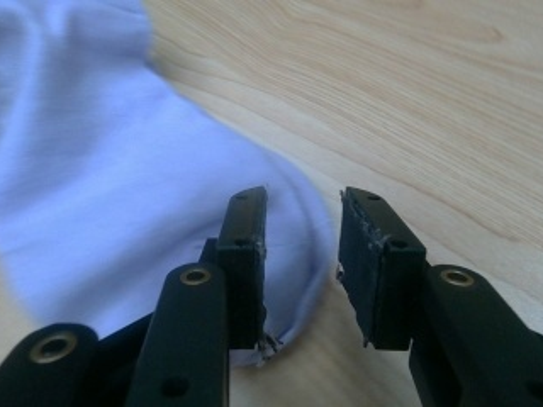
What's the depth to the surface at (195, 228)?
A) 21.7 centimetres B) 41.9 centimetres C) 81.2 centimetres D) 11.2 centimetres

D

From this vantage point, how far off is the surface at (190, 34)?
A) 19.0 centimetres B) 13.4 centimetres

A

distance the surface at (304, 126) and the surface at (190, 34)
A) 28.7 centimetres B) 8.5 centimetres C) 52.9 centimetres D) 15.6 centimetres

B

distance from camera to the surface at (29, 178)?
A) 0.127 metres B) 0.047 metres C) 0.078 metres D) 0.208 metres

A

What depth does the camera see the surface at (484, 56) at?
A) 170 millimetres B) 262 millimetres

A

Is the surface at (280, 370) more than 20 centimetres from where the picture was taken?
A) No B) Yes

A

